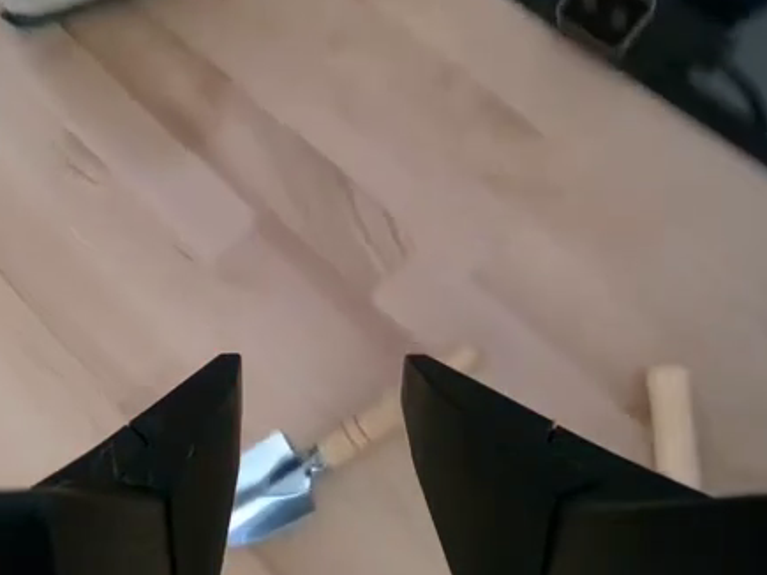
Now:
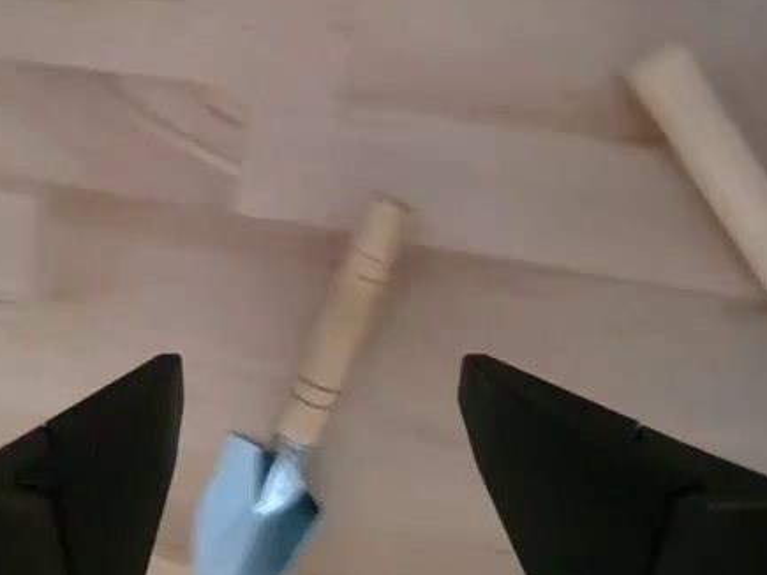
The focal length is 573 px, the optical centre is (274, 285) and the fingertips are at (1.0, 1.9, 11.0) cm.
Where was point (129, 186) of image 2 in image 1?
[315, 243]
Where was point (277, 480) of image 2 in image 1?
[294, 477]
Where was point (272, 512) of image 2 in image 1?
[277, 496]
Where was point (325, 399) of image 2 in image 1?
[360, 440]
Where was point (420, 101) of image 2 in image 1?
[519, 308]
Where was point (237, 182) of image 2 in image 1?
[380, 281]
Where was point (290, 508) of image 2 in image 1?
[293, 500]
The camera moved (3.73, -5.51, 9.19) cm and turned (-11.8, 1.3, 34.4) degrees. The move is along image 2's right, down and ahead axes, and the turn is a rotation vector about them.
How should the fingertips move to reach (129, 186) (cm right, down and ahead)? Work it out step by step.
In image 1: (315, 243)
Lens distortion: small
Without the rotation = (315, 243) rotated by (11.8, -1.3, -34.4) degrees = (237, 115)
Disparity in x = 237 - 129 = 108 px
Pixels from centre = 237 - 274 = -37 px
Depth = (focal length · move right - pixels from centre · move ahead) / disparity = (573 · 3.73 - (-37) · 9.19) / 108 = (2137.29 - (-340.03)) / 108 = 2477.32 / 108 = 22.9 cm
Right of the camera = (x - centre x) · depth / focal length = (129 - 274) · 22.9 / 573 = -5.8 cm
Down from the camera = (y - centre y) · depth / focal length = (186 - 285) · 22.9 / 573 = -4.0 cm
From the fingertips = (right, down, depth) - fingertips = (-5.8, -4.0, 22.9) - (1.0, 1.9, 11.0) = (-6.8, -5.9, 11.9) cm
Between the fingers? no
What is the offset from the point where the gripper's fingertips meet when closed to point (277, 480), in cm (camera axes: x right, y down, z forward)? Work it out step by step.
In image 1: (294, 477)
Lens distortion: small
Without the rotation = (294, 477) rotated by (11.8, -1.3, -34.4) degrees = (348, 320)
Disparity in y = 320 - 480 = -160 px
Pixels from centre = 320 - 285 = 35 px
Depth = (focal length · move down - pixels from centre · move ahead) / disparity = (573 · (-5.51) - 35 · 9.19) / (-160) = (-3157.23 - 321.65) / (-160) = -3478.88 / (-160) = 21.7 cm
Right of the camera = (x - centre x) · depth / focal length = (277 - 274) · 21.7 / 573 = 0.1 cm
Down from the camera = (y - centre y) · depth / focal length = (480 - 285) · 21.7 / 573 = 7.4 cm
From the fingertips = (right, down, depth) - fingertips = (0.1, 7.4, 21.7) - (1.0, 1.9, 11.0) = (-0.9, 5.5, 10.7) cm
Between the fingers? no
